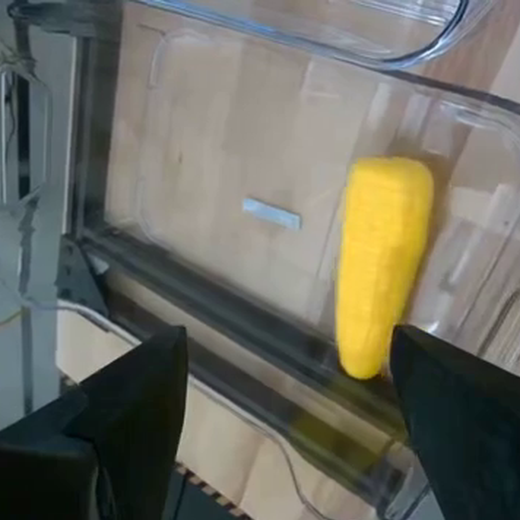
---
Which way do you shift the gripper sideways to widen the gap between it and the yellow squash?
left
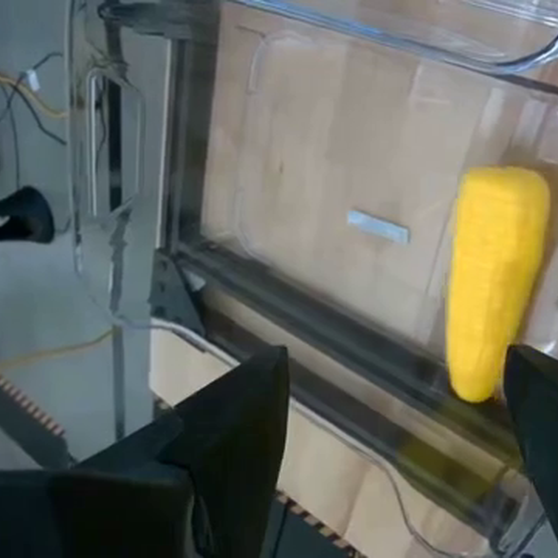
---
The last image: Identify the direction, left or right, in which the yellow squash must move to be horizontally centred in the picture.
left
